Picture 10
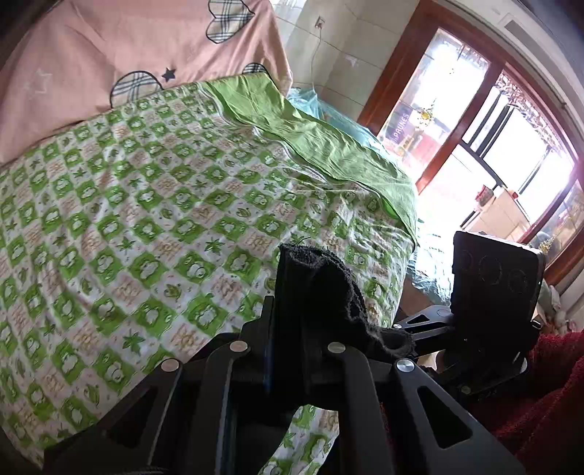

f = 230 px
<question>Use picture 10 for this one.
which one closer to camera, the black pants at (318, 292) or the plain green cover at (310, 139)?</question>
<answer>the black pants</answer>
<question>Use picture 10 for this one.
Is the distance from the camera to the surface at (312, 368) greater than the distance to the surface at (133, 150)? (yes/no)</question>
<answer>no</answer>
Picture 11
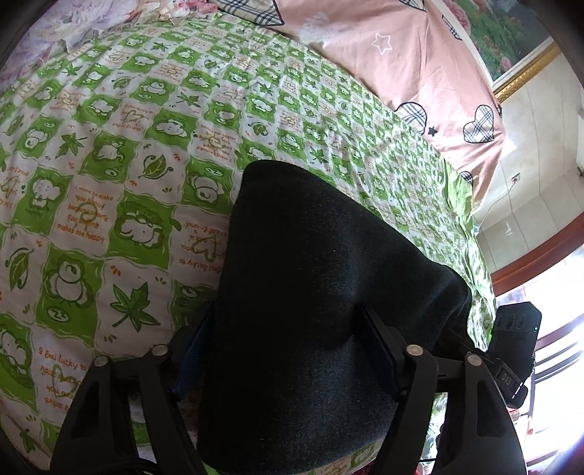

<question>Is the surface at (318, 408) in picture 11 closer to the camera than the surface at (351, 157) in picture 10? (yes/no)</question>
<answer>yes</answer>
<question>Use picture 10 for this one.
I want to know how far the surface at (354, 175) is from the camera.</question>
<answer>around 20.8 in</answer>
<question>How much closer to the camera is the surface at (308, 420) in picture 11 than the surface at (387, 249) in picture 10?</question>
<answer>12.5 in</answer>
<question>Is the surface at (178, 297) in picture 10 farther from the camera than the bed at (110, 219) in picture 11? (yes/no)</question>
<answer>yes</answer>
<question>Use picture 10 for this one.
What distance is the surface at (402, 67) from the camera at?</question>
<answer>around 48.4 in</answer>
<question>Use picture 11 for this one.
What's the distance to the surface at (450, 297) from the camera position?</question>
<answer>around 6.4 in</answer>
